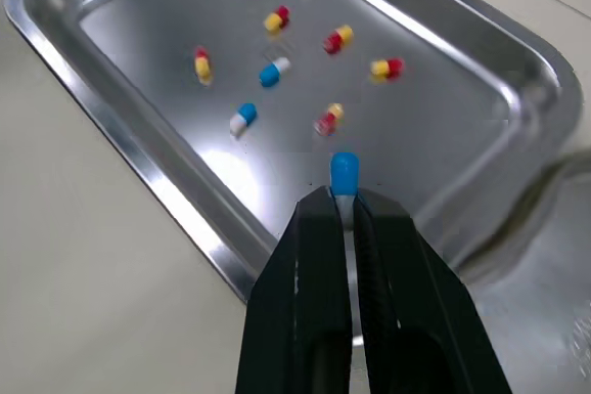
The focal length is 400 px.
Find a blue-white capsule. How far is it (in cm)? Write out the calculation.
Position in the image: (246, 113)
Opposite edges: (231, 132), (254, 105)
Apparent size = √((254 − 231)² + (132 − 105)²) = 35 px
Real size ≈ 2.0 cm
Depth = focal length × real size ÷ apparent size = 400 × 2.0 ÷ 35 = 22.9 cm
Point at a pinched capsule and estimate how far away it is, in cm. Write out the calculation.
Position in the image: (326, 125)
Opposite edges: (319, 133), (342, 106)
Apparent size = √((342 − 319)² + (133 − 106)²) = 35 px
Real size ≈ 2.0 cm
Depth = focal length × real size ÷ apparent size = 400 × 2.0 ÷ 35 = 22.9 cm
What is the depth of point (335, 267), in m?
0.066
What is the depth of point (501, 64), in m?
0.231
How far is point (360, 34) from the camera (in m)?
0.256
